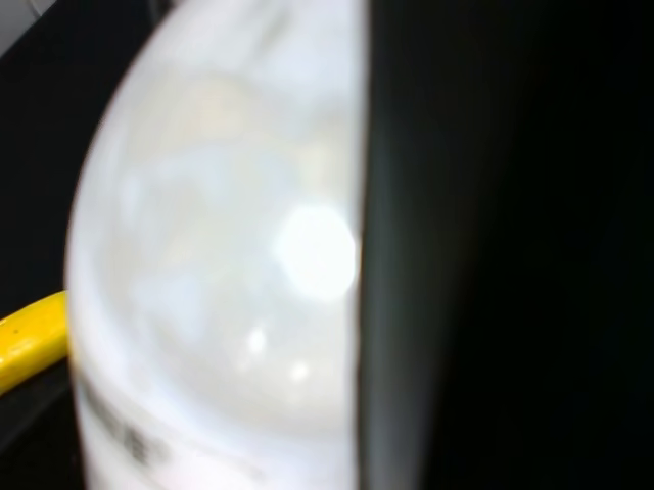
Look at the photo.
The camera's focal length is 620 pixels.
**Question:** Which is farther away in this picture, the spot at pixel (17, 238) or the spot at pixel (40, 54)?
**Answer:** The spot at pixel (40, 54)

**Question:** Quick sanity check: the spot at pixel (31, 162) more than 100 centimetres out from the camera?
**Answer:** No

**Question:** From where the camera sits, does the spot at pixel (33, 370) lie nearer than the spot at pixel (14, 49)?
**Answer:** Yes

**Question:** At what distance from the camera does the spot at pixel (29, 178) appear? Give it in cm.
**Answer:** 42.5 centimetres

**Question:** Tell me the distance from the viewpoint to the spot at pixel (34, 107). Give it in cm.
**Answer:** 45.5 centimetres

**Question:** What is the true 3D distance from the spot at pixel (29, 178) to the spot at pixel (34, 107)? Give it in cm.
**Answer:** 6.3 centimetres

